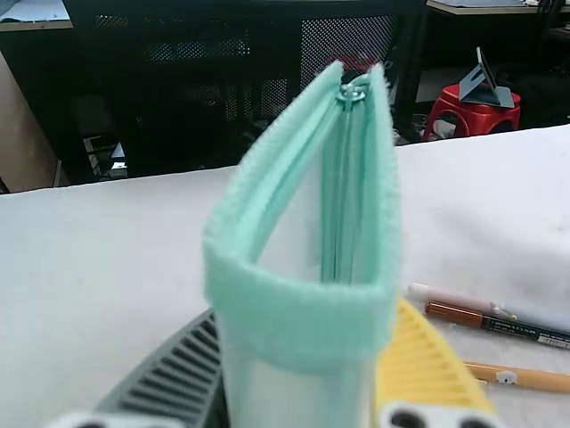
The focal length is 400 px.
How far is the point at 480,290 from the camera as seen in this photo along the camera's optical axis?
1.118 feet

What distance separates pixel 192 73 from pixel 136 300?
34.5 centimetres

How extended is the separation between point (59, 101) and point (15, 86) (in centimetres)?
34.7

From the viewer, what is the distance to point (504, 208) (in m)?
0.439

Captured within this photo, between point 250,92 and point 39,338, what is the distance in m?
0.421

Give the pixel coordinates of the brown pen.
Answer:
(490, 319)

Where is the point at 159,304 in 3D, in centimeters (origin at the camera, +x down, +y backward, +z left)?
(7.0, -31.9, 10.0)

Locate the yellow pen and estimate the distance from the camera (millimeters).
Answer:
[521, 379], 263 millimeters

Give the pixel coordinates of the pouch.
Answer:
(303, 268)

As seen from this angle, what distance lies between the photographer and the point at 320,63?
57.5cm

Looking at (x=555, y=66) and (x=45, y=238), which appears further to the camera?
(x=555, y=66)

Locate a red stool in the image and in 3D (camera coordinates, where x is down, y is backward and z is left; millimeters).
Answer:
[472, 107], at (-469, -1749, -809)

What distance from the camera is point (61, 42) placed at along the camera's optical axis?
1302mm

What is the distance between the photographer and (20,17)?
4.097 ft

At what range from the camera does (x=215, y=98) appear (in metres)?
0.586

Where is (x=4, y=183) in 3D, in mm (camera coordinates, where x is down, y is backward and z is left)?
(-76, -931, 650)

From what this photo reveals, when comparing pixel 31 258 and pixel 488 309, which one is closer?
pixel 488 309

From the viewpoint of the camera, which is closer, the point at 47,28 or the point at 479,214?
the point at 479,214

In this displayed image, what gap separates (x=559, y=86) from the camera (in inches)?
66.02

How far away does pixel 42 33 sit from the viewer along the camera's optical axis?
4.130 feet

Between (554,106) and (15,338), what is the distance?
2.004m
